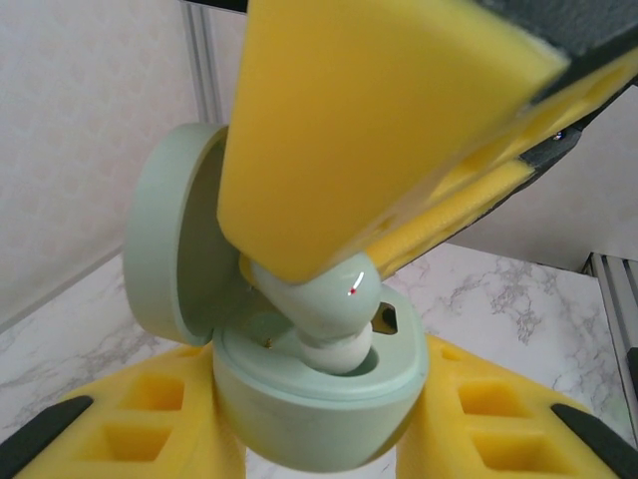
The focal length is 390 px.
Q1. How far is it from the spot at <159, 57> over to the open pale green case near <319, 409>? Use a full sentence.
A1. The segment joining the spot at <159, 57> and the open pale green case near <319, 409> has a length of 0.73 metres.

Q2. Distance of the pale green earbud near <324, 300> from camera < 0.09 metres? (Y/N)
A2. Y

Q3. Can you tell me which is farther away, the open pale green case near <319, 409> or the spot at <507, 365>? Use a full sentence.
A3. Of the open pale green case near <319, 409> and the spot at <507, 365>, the more remote from the camera is the spot at <507, 365>.

Q4. With the spot at <312, 158> as zero, what's the depth of the spot at <159, 57>? Use a full sentence.
A4. Measured from the camera, the spot at <159, 57> sits behind the spot at <312, 158> by 0.61 metres.

Q5. Can you tell me which is farther away, the spot at <573, 341> or the spot at <48, 267>? Use a full sentence.
A5. From the camera's viewpoint, the farther of the spot at <573, 341> and the spot at <48, 267> is the spot at <48, 267>.

Q6. Depth reading at the spot at <23, 27>? Use a full sentence.
A6. The distance between the camera and the spot at <23, 27> comes out to 0.46 metres.

Q7. What's the distance from my viewpoint to the spot at <403, 83>? Use a full sentence.
A7. In camera coordinates, the spot at <403, 83> has a depth of 0.04 metres.

